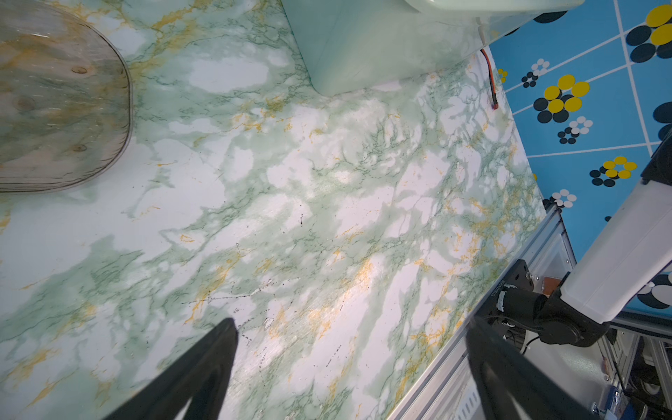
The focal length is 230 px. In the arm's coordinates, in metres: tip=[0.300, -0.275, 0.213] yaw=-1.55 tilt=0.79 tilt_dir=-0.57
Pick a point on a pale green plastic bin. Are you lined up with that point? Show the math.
Pale green plastic bin: pixel (367, 42)
Where the gripper would land if lowered vertically: (262, 271)
Offset right in the picture ≈ 0.061 m
Offset up in the picture ≈ 0.201 m
Picture right, in the arm's axes = (cos(yaw), sin(yaw)) = (cos(-1.55), sin(-1.55)) = (0.021, -1.000)
Picture up, in the arm's axes = (-sin(yaw), cos(yaw)) = (1.000, 0.021)
Move = offset right × picture right + offset up × picture up = 0.061 × (0.021, -1.000) + 0.201 × (1.000, 0.021) = (0.202, -0.057) m
Goal = tip + move = (0.300, -0.275) + (0.202, -0.057) = (0.502, -0.332) m
Distance to move = √(0.202² + (-0.057)²) = 0.210 m
Lined up (within 0.02 m)? 0.210 ≥ 0.02, so no
